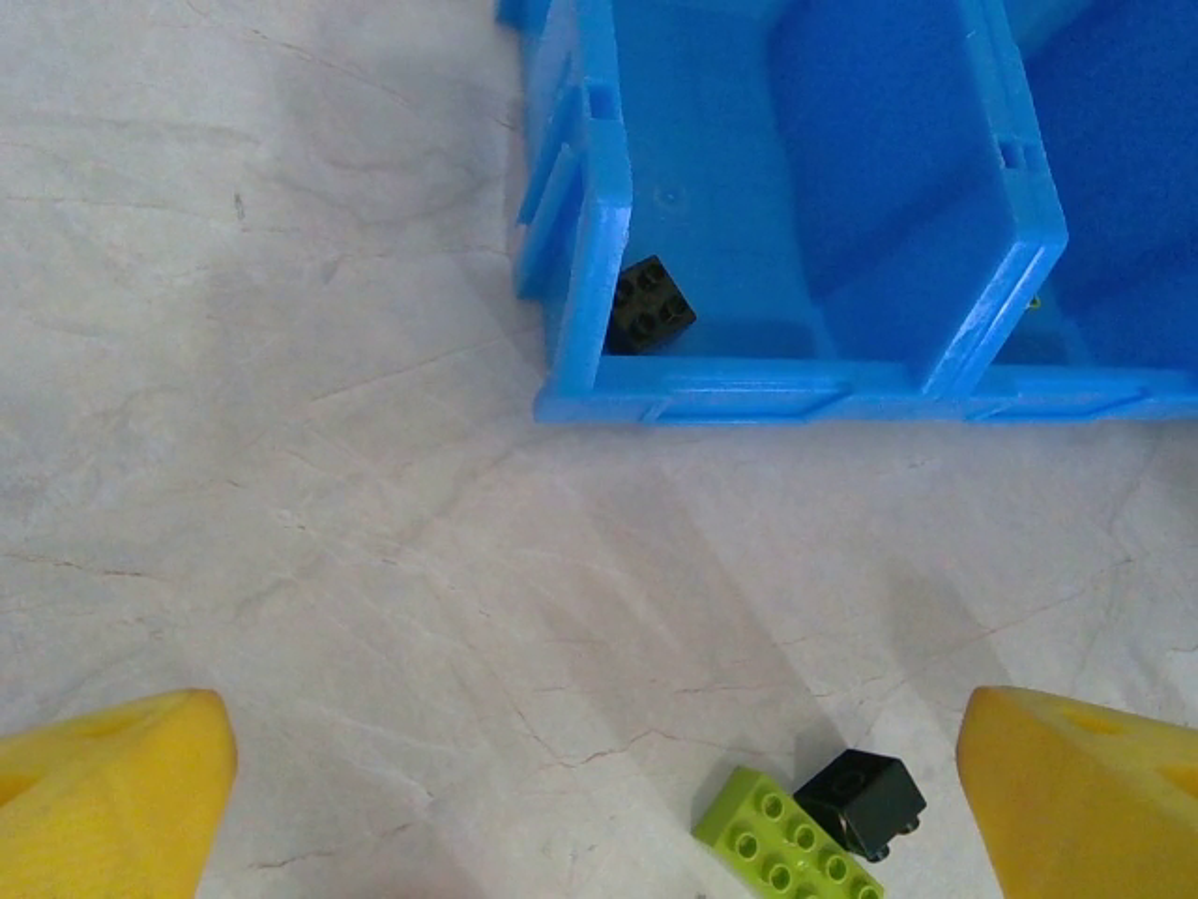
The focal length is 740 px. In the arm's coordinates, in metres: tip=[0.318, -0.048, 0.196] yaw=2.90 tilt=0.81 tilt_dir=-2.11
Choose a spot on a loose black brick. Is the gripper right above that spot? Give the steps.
Loose black brick: at (861, 804)
Spot straight below the gripper: (442, 705)
Error right in the picture ≈ 0.142 m
Error up in the picture ≈ -0.035 m
Picture right, in the arm's axes = (cos(yaw), sin(yaw)) = (cos(2.90), sin(2.90)) = (-0.971, 0.239)
Picture up, in the arm's axes = (-sin(yaw), cos(yaw)) = (-0.239, -0.971)
Move = error right * picture right + error up * picture up = 0.142 * (-0.971, 0.239) + (-0.035) * (-0.239, -0.971) = (-0.130, 0.068) m
New position = tip + move = (0.318, -0.048) + (-0.130, 0.068) = (0.188, 0.020) m
Distance to move = sqrt((-0.130)^2 + 0.068^2) = 0.147 m
Lined up (within 0.02 m)? 0.147 >= 0.02, so no
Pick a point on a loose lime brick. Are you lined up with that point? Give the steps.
Loose lime brick: at (787, 849)
Spot straight below the gripper: (442, 705)
Error right in the picture ≈ 0.118 m
Error up in the picture ≈ -0.049 m
Picture right, in the arm's axes = (cos(yaw), sin(yaw)) = (cos(2.90), sin(2.90)) = (-0.971, 0.239)
Picture up, in the arm's axes = (-sin(yaw), cos(yaw)) = (-0.239, -0.971)
Move = error right * picture right + error up * picture up = 0.118 * (-0.971, 0.239) + (-0.049) * (-0.239, -0.971) = (-0.103, 0.076) m
New position = tip + move = (0.318, -0.048) + (-0.103, 0.076) = (0.215, 0.028) m
Distance to move = sqrt((-0.103)^2 + 0.076^2) = 0.128 m
Lined up (within 0.02 m)? 0.128 >= 0.02, so no
